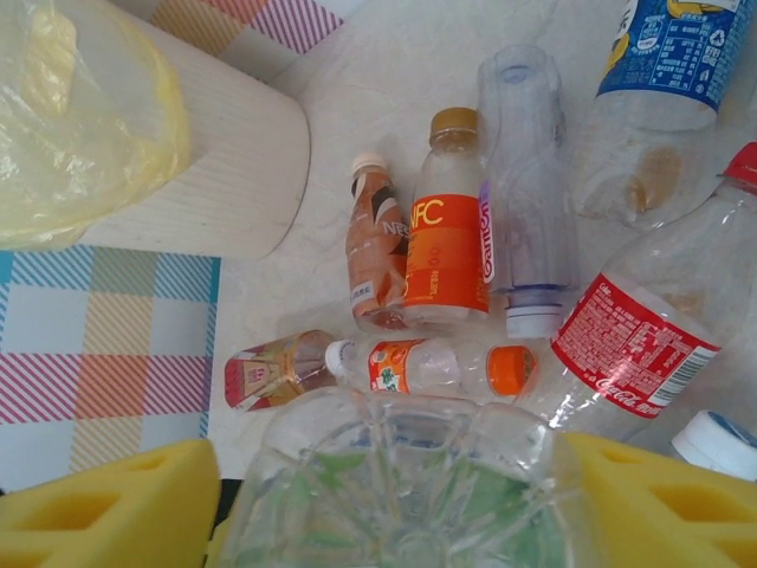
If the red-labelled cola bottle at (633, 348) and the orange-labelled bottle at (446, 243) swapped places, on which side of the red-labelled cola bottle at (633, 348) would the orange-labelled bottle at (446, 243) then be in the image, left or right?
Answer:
right
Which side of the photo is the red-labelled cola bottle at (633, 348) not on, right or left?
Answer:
left
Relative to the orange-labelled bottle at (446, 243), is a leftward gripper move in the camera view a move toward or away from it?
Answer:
away from
